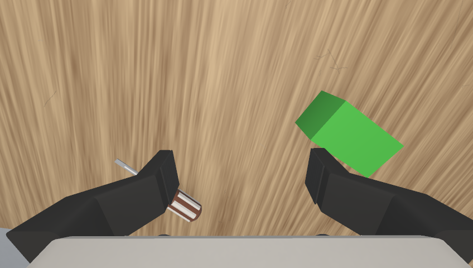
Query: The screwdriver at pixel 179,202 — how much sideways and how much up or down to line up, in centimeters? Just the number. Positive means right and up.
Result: -6, -9
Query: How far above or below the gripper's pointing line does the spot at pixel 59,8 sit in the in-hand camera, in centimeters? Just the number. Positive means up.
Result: 8
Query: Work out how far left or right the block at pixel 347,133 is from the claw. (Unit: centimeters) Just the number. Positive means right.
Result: 8
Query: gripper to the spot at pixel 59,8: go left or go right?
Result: left
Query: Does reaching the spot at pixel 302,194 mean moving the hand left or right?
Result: right
